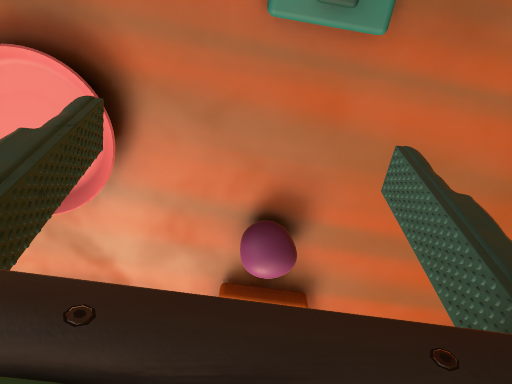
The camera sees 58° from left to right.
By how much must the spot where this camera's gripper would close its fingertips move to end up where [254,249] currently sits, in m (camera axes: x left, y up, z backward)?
(-0.002, -0.055, -0.071)

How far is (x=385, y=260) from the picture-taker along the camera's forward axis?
0.317 meters

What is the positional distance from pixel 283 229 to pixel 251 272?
0.108 feet

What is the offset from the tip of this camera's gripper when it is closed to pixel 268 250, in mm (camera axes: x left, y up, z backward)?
(-11, -55, -69)

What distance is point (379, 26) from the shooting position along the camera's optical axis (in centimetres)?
22.9

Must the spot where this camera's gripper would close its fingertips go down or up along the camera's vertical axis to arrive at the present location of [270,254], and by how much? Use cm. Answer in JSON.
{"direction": "down", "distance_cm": 5.8}

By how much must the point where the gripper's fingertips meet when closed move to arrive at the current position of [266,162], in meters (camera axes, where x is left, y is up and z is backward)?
(-0.009, -0.002, -0.075)

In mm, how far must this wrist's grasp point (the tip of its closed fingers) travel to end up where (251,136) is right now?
68

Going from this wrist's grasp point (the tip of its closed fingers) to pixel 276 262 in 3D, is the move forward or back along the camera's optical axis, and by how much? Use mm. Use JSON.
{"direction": "forward", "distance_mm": 68}

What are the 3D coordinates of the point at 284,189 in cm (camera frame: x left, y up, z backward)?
(-1.8, 0.2, -29.1)

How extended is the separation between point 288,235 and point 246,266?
0.032 metres

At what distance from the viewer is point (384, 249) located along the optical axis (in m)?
0.313

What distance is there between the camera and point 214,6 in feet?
0.790

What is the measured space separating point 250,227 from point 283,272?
1.35 inches

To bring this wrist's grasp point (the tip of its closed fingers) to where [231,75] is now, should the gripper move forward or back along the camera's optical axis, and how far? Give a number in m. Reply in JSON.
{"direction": "forward", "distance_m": 0.050}

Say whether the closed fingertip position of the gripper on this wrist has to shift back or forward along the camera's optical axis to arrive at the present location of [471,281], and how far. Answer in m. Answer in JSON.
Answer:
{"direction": "back", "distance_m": 0.075}

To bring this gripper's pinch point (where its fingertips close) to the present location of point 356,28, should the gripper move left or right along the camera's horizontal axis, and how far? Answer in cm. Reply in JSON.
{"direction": "right", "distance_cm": 5.3}

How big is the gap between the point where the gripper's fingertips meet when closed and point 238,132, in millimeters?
68

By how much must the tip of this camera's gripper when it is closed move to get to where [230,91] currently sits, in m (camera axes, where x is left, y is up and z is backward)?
(0.011, 0.037, -0.054)

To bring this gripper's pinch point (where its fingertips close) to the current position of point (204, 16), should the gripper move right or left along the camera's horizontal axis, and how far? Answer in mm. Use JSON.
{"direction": "left", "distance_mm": 24}
